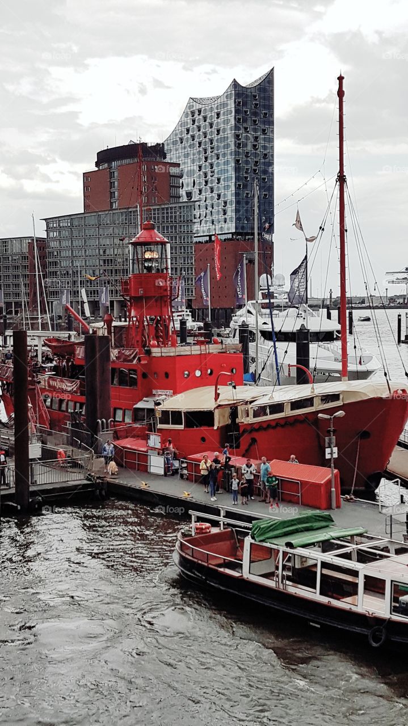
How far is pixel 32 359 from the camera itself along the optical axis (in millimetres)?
47969

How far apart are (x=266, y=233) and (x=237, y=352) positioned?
76.9 feet

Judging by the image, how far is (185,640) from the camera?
57.7 ft

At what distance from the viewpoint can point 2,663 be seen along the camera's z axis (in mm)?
16578

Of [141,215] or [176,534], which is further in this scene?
[141,215]

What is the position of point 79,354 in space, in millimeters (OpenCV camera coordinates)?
(-6786, -480, 40812)

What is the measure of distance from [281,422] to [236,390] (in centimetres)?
385

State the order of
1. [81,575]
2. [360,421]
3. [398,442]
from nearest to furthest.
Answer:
[81,575], [360,421], [398,442]

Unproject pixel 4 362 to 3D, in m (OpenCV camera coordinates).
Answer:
(-13.45, -0.06, 50.34)

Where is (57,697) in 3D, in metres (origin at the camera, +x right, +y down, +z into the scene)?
(-3.00, 6.86, 15.34)

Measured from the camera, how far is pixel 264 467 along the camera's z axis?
24969 mm

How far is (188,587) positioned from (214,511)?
486cm

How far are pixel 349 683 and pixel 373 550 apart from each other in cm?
316

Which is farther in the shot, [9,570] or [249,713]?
[9,570]

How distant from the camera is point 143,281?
38.4 meters

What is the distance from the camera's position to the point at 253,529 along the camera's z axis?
19.0 metres

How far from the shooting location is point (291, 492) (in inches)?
965

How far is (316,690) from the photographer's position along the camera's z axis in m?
15.4

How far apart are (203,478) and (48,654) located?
11449 millimetres

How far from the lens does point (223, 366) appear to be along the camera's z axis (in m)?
35.8

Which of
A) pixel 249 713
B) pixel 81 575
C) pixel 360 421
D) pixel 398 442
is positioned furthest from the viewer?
pixel 398 442

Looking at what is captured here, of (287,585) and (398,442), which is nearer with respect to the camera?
(287,585)

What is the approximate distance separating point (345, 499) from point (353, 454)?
238 centimetres
